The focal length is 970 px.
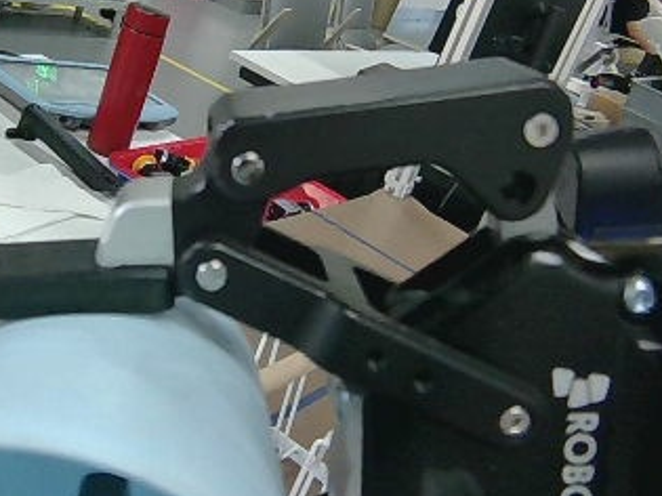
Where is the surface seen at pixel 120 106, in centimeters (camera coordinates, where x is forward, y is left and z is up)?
(135.6, 29.8, 20.1)

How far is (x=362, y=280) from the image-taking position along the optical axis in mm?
193

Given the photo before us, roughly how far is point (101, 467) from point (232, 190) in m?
0.053

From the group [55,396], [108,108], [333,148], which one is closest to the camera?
[55,396]

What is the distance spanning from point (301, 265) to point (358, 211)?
115.2 cm

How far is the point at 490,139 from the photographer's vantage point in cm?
16.6

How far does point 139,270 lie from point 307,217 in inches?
42.61

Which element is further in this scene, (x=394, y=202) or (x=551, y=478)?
(x=394, y=202)

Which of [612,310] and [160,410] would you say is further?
[612,310]

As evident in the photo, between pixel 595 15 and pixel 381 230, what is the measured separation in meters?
0.824

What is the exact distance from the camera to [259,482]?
15.0 centimetres

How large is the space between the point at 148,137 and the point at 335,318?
134.0 centimetres

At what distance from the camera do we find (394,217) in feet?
4.503

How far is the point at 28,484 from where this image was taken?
180 millimetres

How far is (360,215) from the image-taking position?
1328mm

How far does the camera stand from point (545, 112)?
0.543 feet

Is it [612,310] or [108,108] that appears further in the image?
[108,108]

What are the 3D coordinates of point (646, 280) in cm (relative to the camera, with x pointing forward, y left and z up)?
(17.7, -5.4, -0.5)

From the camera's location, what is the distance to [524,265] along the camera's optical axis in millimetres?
175

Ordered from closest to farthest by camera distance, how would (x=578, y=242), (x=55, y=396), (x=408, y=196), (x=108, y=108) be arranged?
(x=55, y=396) < (x=578, y=242) < (x=108, y=108) < (x=408, y=196)

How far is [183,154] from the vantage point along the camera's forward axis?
4.629 feet

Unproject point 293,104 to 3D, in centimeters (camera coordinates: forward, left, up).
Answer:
(16.5, 0.6, 2.5)
